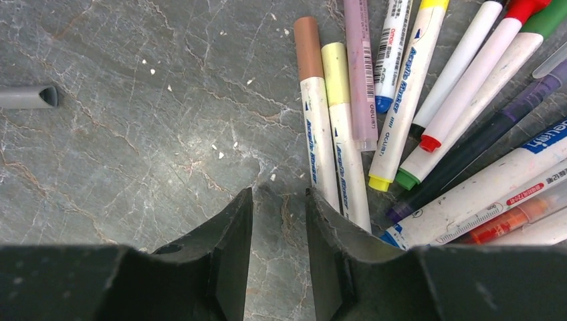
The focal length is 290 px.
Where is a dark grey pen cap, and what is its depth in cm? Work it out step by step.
Location: (34, 97)
Endpoints: (28, 86), (29, 108)
Span in pixels = sqrt((29 - 28)^2 + (108 - 86)^2) = 22 px
True span ≈ 1.2 cm
Depth = focal length * true span / span in pixels = 290 * 1.2 / 22 = 15.8 cm
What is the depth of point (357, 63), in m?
0.137
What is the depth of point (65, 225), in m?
0.172
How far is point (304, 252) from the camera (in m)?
0.161
